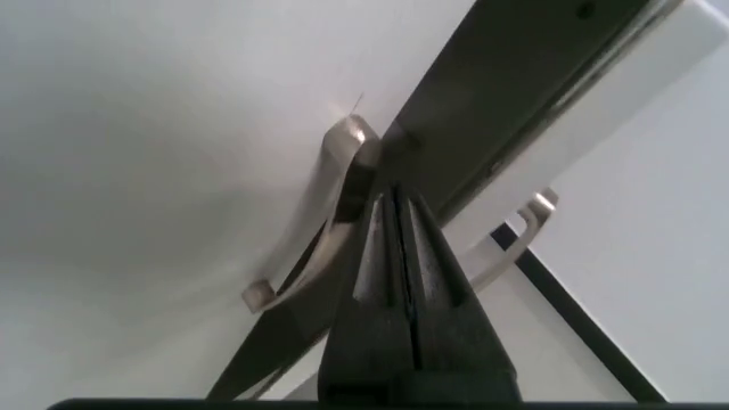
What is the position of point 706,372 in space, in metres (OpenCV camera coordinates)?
(0.921, 0.434, 0.966)

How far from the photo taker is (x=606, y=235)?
3.389 ft

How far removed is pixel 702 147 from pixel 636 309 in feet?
1.549

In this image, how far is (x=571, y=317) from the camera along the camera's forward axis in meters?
1.156

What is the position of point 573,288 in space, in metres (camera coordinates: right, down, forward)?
(0.656, 0.244, 1.130)

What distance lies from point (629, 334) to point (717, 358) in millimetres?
186

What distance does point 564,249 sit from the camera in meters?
1.123

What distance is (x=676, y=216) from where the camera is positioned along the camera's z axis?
3.002 ft

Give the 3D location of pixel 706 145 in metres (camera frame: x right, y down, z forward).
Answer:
(0.792, -0.148, 0.830)

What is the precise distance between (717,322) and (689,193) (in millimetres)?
344

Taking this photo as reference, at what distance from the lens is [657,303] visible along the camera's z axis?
997 millimetres

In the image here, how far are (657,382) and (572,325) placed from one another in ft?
0.850

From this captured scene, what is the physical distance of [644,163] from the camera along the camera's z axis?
36.34 inches

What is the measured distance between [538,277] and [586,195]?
29.1 centimetres

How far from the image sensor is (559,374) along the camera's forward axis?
1102 mm

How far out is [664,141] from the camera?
0.884 metres

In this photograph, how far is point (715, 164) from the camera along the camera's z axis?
2.744 feet

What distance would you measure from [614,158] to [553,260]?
35.2 cm
